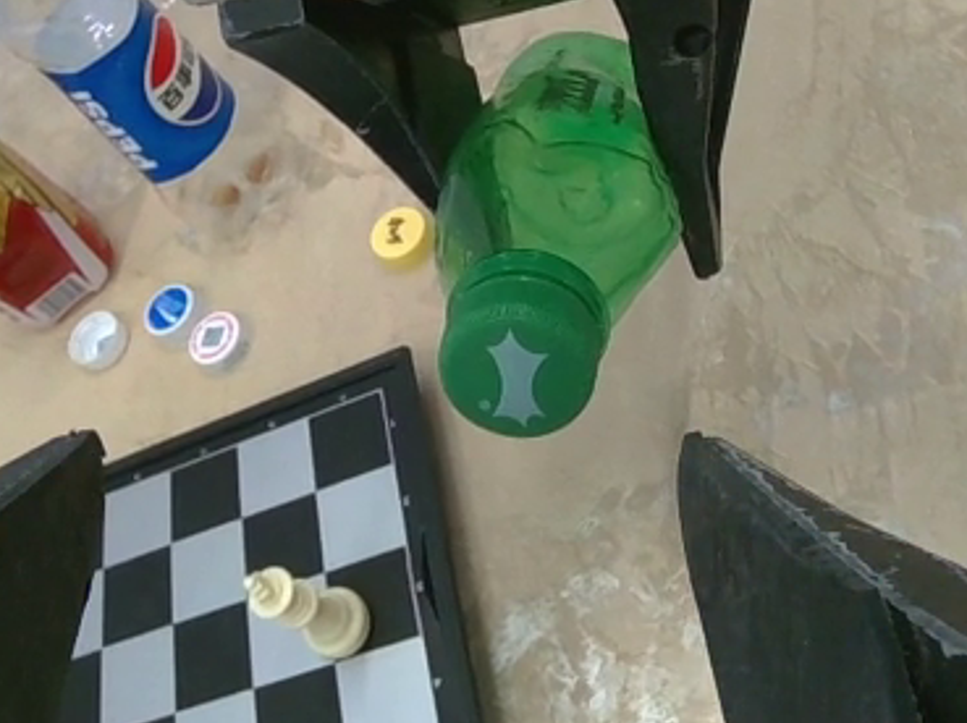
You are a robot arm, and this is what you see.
Prompt: If something is placed just left of the green bottle seen at (559,210) in the picture, is it on the side of the green bottle seen at (559,210) that faces the yellow cap seen at (402,237)?
A. no B. yes
Response: B

Prompt: Would the yellow cap seen at (402,237) need a longer hook than the green bottle seen at (559,210) to pull it in to the camera?
A. yes B. no
Response: A

Prompt: If the camera image were flipped horizontally, on which side of the yellow cap seen at (402,237) would the green bottle seen at (559,210) appear, right or left?
A. right B. left
Response: B

Prompt: Leaving out the nearer of the yellow cap seen at (402,237) and the green bottle seen at (559,210) to the camera, is the yellow cap seen at (402,237) the one left?
A. yes B. no
Response: A

